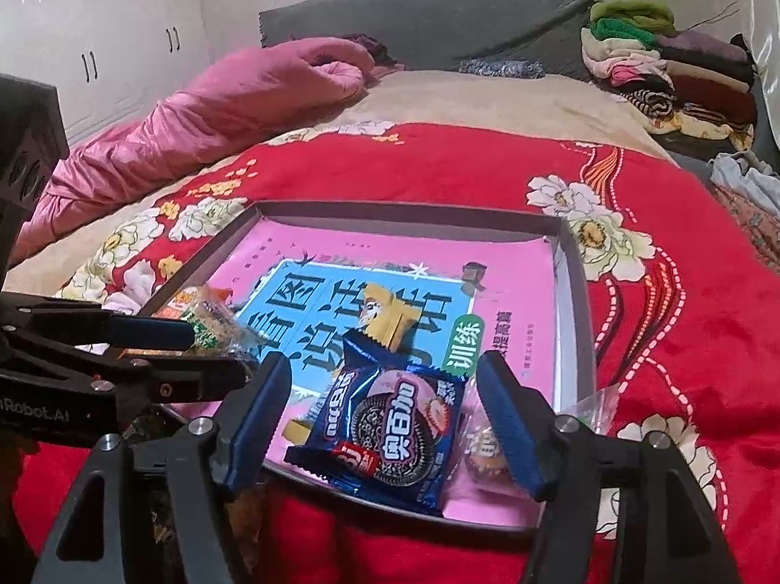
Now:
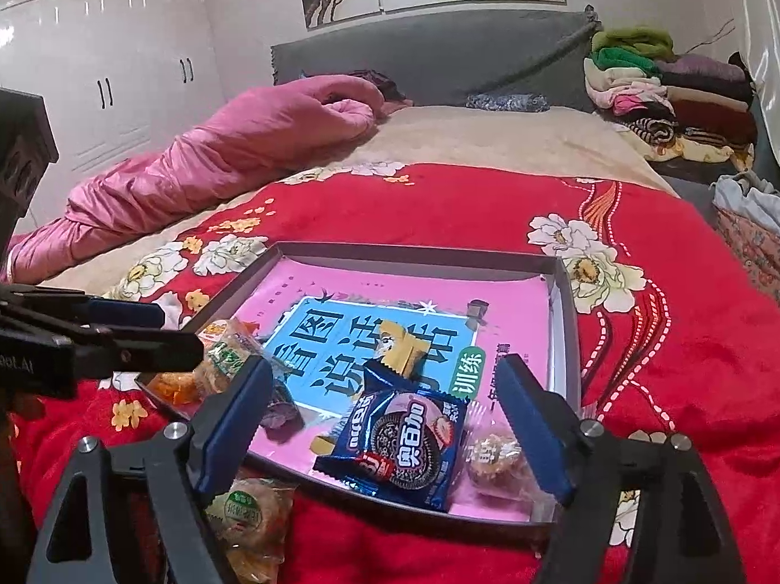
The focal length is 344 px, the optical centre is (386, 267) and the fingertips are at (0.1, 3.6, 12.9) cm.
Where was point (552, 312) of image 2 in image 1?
[557, 278]
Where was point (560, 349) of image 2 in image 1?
[568, 319]
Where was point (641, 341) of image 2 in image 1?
[656, 314]
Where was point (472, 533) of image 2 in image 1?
[471, 538]
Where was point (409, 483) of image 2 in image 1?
[397, 480]
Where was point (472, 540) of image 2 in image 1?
[471, 545]
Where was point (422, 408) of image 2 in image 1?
[412, 389]
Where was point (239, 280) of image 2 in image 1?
[214, 244]
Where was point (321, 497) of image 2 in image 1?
[297, 491]
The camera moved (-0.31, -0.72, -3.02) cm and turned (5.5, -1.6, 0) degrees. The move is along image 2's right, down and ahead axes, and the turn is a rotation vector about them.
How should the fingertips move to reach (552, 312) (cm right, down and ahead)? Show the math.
Same point in image 1: (557, 278)
Lens distortion: too large to triangulate
Depth by eye ≈ 24.9 cm
Right of the camera ≈ 13.2 cm
Down from the camera ≈ 3.6 cm
Offset = (right, down, depth) - fingertips = (13.2, 3.6, 24.9) - (0.1, 3.6, 12.9) = (13.1, 0.0, 12.0) cm
Between the fingers? no
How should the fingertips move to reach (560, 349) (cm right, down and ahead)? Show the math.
Same point in image 1: (568, 319)
Lens distortion: significant, but it mostly cancels in the depth
Without the rotation = (568, 319) rotated by (-5.5, 1.6, 0) degrees = (584, 354)
Parallax in x = 584 - 560 = 24 px
Pixels from centre = 584 - 386 = 198 px
Depth = (focal length · move right - pixels from centre · move ahead) / parallax = (344 · (-0.31) - 198 · (-3.02)) / 24 = (-106.64 - (-597.96)) / 24 = 491.32 / 24 = 20.5 cm
Right of the camera ≈ 11.7 cm
Down from the camera ≈ 5.5 cm
Offset = (right, down, depth) - fingertips = (11.7, 5.5, 20.5) - (0.1, 3.6, 12.9) = (11.6, 1.9, 7.6) cm
Between the fingers? no
